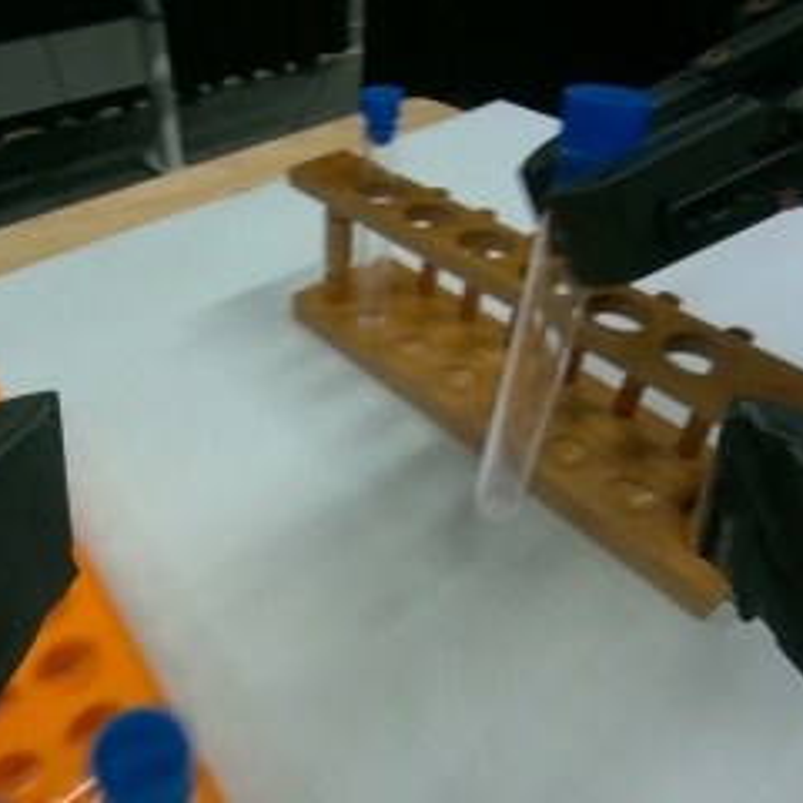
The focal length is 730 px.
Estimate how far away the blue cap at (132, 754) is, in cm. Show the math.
Physical size ≈ 1.5 cm
Endpoints: (92, 754), (189, 754)
Size in pixels = 189 - 92 = 97 px
Distance = focal length × physical size / size in pixels = 730 × 1.5 / 97 = 11.3 cm
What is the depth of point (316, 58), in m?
2.600
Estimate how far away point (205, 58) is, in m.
2.322
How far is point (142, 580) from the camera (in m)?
0.271
